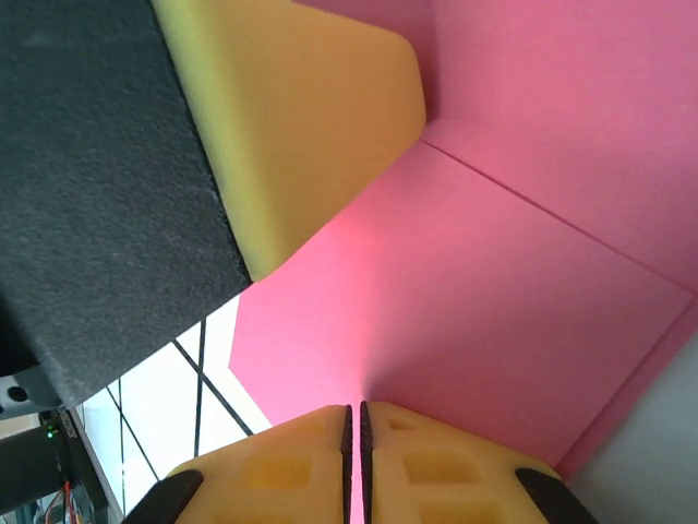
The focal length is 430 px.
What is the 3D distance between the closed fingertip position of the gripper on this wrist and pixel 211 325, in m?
0.081

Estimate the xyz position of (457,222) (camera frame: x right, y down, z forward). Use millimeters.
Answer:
(19, -8, 75)

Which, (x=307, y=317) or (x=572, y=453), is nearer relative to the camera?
(x=572, y=453)

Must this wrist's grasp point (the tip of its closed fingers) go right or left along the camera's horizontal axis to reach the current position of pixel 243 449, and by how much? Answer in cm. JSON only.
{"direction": "left", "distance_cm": 1.9}

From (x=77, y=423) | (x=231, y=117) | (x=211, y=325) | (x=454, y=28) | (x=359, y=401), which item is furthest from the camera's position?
(x=77, y=423)

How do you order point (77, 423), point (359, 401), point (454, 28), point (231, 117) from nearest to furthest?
point (231, 117)
point (454, 28)
point (359, 401)
point (77, 423)

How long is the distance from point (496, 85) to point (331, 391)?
7.7cm

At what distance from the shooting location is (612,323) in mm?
59

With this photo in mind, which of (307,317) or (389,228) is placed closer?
(389,228)

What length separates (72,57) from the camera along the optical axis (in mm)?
43

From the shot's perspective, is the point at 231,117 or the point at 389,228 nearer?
the point at 231,117

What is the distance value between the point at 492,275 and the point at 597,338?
0.018 meters

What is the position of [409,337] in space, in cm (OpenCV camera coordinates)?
(1.2, 1.4, 8.7)

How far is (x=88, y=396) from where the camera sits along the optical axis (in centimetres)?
5.9

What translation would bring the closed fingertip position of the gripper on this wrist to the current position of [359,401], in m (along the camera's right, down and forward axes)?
(0.000, -0.003, 0.008)

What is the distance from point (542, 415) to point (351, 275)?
0.152 feet

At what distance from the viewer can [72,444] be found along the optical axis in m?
0.383

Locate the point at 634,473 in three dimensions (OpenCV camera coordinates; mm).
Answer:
(40, 29, 60)

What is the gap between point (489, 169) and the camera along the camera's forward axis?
69 millimetres

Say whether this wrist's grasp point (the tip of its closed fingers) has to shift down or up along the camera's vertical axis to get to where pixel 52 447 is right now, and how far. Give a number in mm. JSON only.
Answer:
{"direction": "down", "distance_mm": 127}

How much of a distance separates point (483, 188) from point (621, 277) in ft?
0.079

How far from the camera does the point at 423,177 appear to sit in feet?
0.256

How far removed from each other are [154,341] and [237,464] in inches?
0.93

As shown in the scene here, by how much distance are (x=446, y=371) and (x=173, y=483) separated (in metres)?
0.049

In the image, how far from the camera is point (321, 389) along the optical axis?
11.1cm

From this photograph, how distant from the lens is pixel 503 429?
7.4cm

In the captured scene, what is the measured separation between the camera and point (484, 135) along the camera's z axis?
0.225 ft
